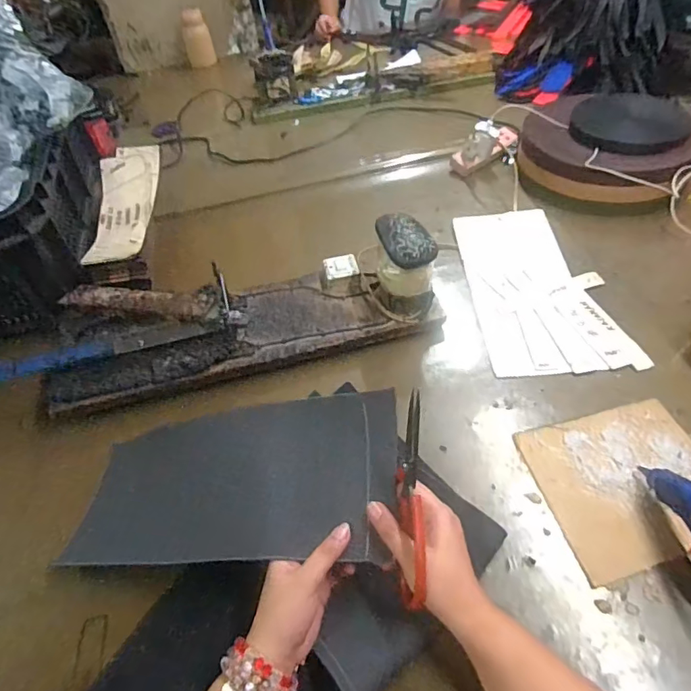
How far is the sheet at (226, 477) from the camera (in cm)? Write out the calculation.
Edge pixels: (90, 503), (396, 501)
True size ≈ 30.1 cm
Apparent size = √((396 - 90)² + (503 - 501)²) = 306 px
Focal length ≈ 500 px
Distance = focal length · true size / apparent size = 500 · 30.1 / 306 = 49.2 cm
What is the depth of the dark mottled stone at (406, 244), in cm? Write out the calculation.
Edge pixels: (386, 214), (423, 267)
True size ≈ 8.1 cm
Apparent size = √((423 - 386)² + (267 - 214)²) = 65 px
Distance = focal length · true size / apparent size = 500 · 8.1 / 65 = 62.3 cm
